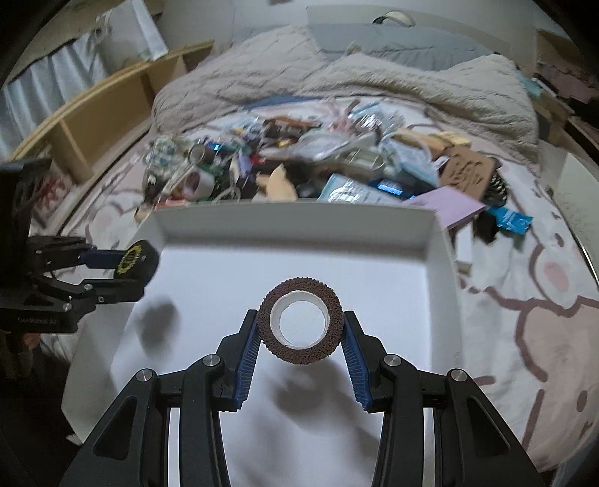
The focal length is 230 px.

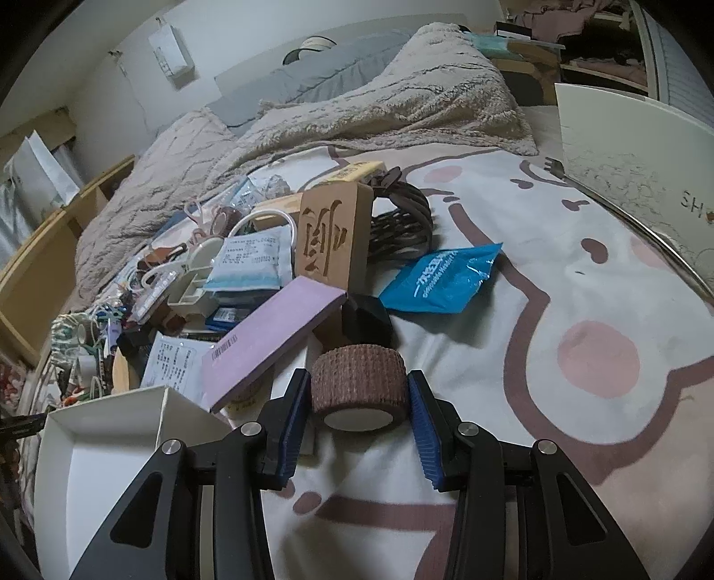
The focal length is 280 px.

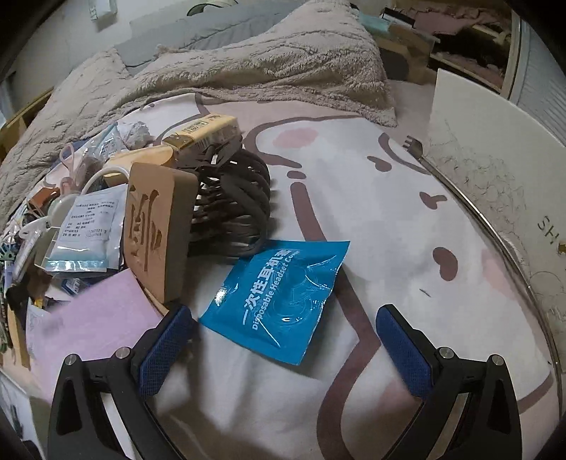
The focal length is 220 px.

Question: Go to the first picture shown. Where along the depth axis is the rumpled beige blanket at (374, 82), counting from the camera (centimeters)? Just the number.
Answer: 43.1

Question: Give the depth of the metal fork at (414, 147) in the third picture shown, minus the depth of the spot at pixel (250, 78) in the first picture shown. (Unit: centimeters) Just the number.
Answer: -36.5

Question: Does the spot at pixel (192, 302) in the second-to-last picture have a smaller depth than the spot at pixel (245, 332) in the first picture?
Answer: no

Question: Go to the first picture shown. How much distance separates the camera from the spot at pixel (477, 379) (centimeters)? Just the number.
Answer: 11.8

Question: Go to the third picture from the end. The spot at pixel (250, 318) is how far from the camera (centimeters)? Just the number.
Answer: 10.6

